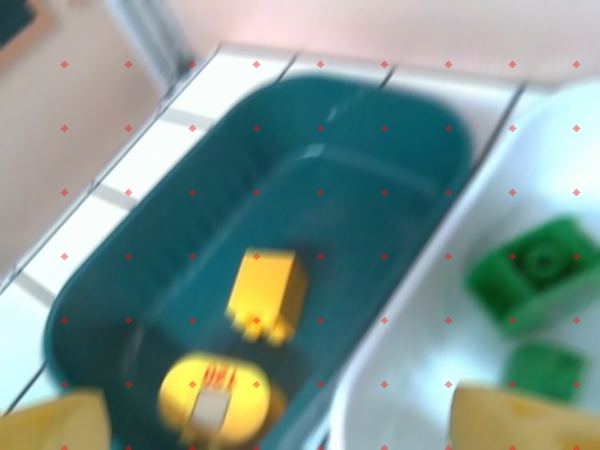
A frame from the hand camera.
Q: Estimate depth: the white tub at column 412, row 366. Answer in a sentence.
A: The z-distance from the camera to the white tub at column 412, row 366 is 9.5 inches.
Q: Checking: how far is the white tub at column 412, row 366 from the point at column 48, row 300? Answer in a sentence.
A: Between the white tub at column 412, row 366 and the point at column 48, row 300, the distance is 11.0 inches.
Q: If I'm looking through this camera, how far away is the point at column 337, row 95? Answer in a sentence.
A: The distance from the camera to the point at column 337, row 95 is 12.5 inches.
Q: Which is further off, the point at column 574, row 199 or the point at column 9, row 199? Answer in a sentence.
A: In terms of distance to the camera, between the point at column 574, row 199 and the point at column 9, row 199 the larger belongs to the point at column 9, row 199.
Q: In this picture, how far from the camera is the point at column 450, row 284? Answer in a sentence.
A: The point at column 450, row 284 sits 9.6 inches from the camera.
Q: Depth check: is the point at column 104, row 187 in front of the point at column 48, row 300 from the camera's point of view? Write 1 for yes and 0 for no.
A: 0
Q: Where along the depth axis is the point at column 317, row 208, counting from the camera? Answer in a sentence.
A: The estimated depth of the point at column 317, row 208 from the camera is 13.2 inches.
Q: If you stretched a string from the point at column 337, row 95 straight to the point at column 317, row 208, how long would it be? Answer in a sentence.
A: The vector from the point at column 337, row 95 to the point at column 317, row 208 has a length of 3.0 inches.
